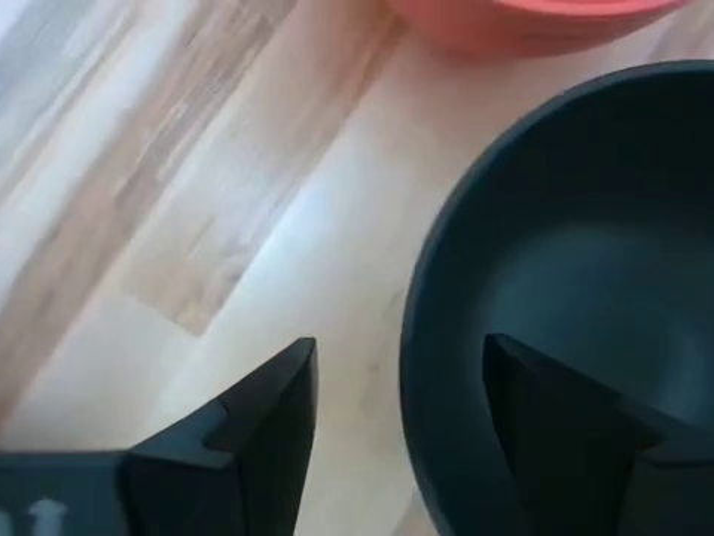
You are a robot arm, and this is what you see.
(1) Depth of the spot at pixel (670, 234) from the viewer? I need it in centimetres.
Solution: About 17 cm.
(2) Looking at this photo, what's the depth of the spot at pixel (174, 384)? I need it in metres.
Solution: About 0.18 m.
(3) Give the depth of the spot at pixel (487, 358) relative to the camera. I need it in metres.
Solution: About 0.10 m.
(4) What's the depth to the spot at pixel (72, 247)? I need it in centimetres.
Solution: About 18 cm.
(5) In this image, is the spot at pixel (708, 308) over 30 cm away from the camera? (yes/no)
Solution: No.
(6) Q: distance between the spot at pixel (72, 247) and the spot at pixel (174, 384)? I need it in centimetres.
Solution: About 7 cm.
